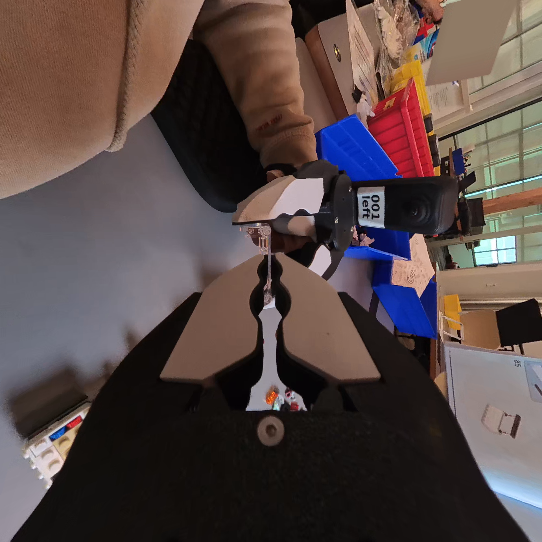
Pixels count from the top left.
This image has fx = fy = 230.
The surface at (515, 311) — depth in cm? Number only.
157

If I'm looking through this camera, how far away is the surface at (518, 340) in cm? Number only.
148

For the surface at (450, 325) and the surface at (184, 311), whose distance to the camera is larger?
surface at (450, 325)

